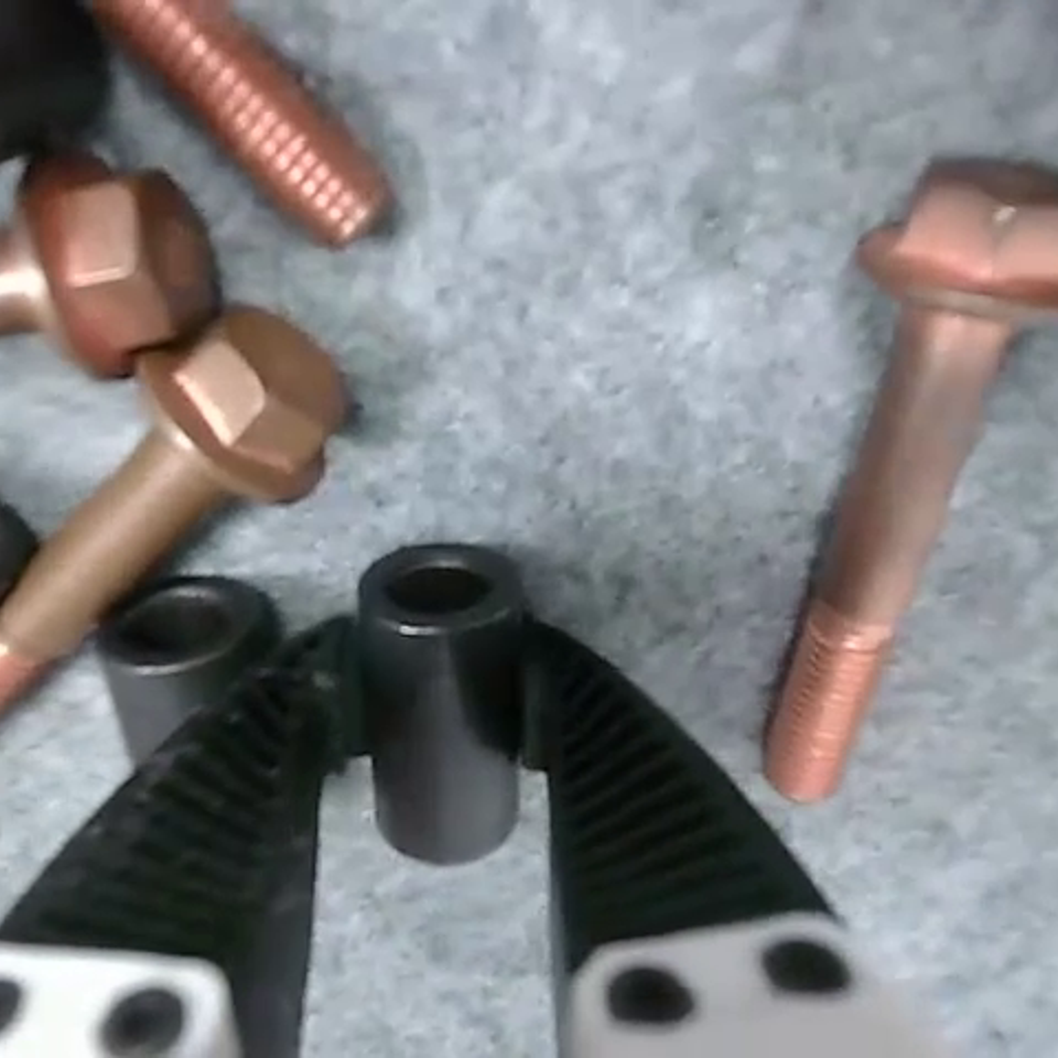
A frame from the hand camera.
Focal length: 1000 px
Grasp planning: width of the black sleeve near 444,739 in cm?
1.8
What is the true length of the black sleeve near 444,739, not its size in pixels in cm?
3.7
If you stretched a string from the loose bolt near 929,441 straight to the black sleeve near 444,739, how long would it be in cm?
5.7
